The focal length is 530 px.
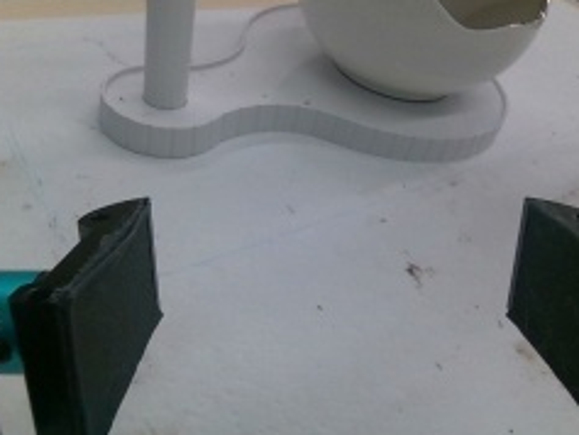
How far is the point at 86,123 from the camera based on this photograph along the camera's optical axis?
0.237 metres

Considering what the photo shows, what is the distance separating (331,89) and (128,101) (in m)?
0.110

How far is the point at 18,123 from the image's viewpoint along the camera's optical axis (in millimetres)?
227

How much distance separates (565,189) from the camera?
0.987 ft

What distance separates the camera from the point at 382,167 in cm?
26.8

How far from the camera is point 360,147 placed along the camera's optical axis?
273 mm

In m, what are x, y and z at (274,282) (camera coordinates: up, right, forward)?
(-0.024, -0.005, 0.192)

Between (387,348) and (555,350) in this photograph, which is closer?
(555,350)

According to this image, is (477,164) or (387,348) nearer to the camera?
(387,348)

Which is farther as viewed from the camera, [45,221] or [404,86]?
[404,86]

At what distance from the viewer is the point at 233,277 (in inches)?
7.45

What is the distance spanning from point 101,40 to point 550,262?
27.6 centimetres

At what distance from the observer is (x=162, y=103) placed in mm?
236

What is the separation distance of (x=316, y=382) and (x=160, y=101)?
0.465 feet

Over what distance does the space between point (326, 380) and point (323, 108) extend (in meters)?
0.149

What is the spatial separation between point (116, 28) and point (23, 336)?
11.27 inches

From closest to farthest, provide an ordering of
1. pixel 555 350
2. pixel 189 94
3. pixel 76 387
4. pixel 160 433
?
pixel 76 387 → pixel 555 350 → pixel 160 433 → pixel 189 94

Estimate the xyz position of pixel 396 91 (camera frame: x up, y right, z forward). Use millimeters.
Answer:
(67, 58, 285)

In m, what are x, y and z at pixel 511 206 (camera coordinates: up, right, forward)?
(0.006, 0.114, 0.272)

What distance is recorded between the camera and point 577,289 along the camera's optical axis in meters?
0.089

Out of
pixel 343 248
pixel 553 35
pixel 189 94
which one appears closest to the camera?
pixel 343 248

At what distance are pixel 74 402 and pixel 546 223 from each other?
0.277 ft

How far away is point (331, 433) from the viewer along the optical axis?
15.3 cm
